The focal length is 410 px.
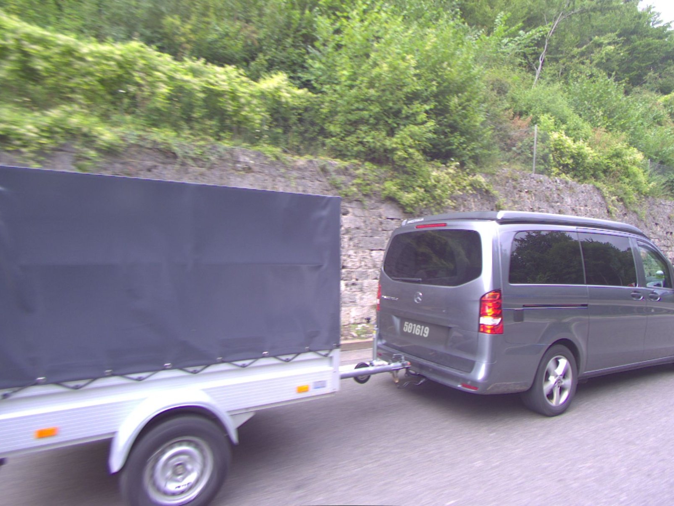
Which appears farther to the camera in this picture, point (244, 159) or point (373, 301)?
point (244, 159)

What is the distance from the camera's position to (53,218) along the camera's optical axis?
2.21 m

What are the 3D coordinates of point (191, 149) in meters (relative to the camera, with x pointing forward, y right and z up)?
(7.09, -2.44, 1.66)

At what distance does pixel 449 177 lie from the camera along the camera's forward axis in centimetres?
989

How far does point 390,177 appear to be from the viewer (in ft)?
29.6

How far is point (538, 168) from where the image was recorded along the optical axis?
13.3 m

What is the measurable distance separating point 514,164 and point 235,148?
807 centimetres

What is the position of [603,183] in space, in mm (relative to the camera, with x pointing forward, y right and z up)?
(13890, 9132, 2293)

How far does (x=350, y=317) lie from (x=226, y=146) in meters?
5.53

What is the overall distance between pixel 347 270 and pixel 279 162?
5.29 meters

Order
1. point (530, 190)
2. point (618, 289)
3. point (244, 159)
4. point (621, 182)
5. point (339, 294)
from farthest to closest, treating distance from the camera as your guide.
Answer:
point (621, 182), point (530, 190), point (244, 159), point (618, 289), point (339, 294)

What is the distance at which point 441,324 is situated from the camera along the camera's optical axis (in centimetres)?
322

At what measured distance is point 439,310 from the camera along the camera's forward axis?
3272 millimetres

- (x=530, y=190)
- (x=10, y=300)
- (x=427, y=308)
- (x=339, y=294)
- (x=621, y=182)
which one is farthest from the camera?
(x=621, y=182)

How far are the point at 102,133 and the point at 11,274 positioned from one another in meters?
4.87

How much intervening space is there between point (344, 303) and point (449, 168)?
7901 mm

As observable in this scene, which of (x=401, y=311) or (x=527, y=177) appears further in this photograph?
(x=527, y=177)

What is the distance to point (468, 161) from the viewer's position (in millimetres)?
10399

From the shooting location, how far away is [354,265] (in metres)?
2.89

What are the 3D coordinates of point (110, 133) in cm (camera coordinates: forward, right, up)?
(633, -337, 171)

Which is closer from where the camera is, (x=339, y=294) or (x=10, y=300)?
(x=10, y=300)

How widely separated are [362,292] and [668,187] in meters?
20.2

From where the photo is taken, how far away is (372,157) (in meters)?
9.60
